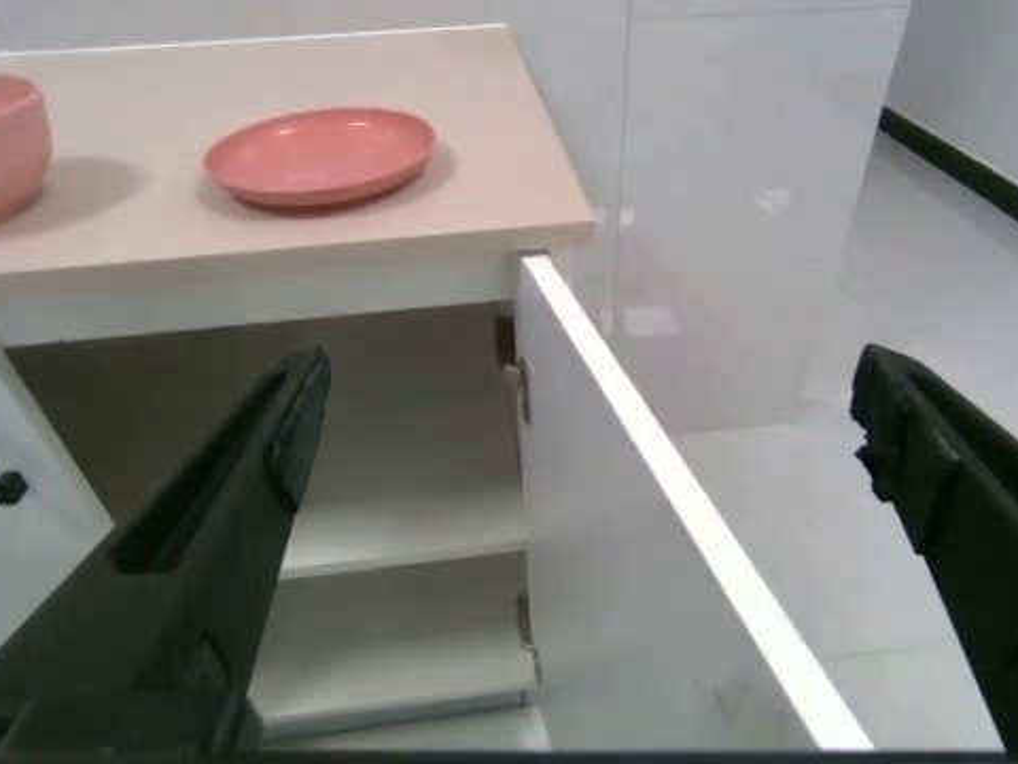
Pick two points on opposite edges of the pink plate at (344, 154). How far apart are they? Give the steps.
Physical span ≈ 16.4 cm
Edge pixels: (210, 174), (434, 142)
Span in pixels = √((434 - 210)² + (174 - 142)²) = 226 px
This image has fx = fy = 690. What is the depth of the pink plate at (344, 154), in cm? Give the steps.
Depth = focal length · physical span / span in pixels = 690 · 16.4 / 226 = 50.1 cm
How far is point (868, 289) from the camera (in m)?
1.668
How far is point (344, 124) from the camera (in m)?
0.573
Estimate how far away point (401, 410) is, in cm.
83.8
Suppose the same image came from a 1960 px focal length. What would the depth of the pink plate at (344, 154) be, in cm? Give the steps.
Depth = focal length · physical span / span in pixels = 1960 · 16.4 / 226 = 142.2 cm
